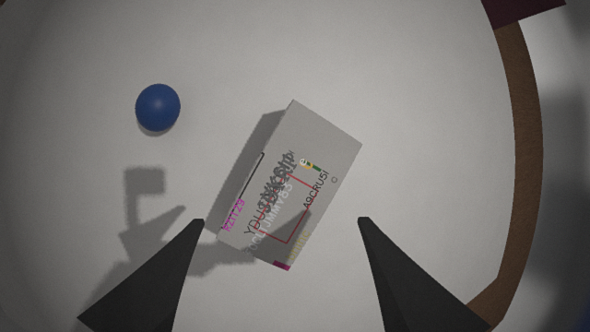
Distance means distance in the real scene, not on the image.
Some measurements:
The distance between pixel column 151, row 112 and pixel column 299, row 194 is 13.4 cm.
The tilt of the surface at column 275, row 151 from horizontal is 0°.
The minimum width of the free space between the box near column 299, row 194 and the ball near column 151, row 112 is 8.0 cm.
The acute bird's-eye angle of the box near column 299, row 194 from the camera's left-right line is 60°.
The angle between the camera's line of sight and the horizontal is 79°.
